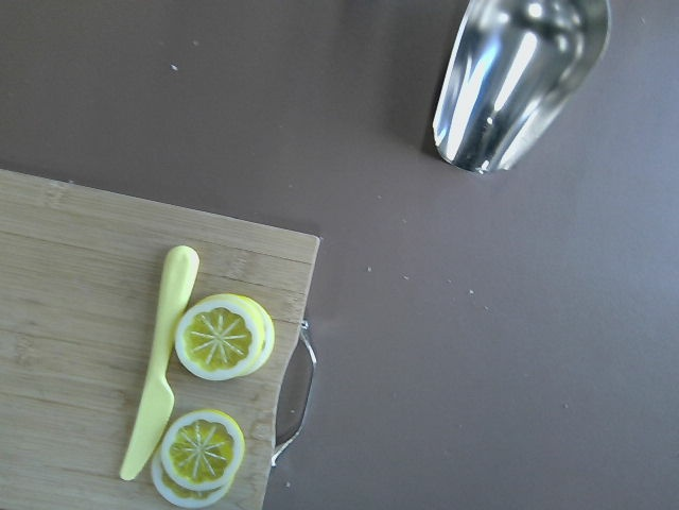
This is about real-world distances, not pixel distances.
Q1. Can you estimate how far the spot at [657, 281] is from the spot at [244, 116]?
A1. 13.6 inches

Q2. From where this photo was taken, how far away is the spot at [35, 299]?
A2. 13.5 inches

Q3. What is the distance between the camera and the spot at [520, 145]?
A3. 14.2 inches

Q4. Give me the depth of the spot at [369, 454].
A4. 15.1 inches

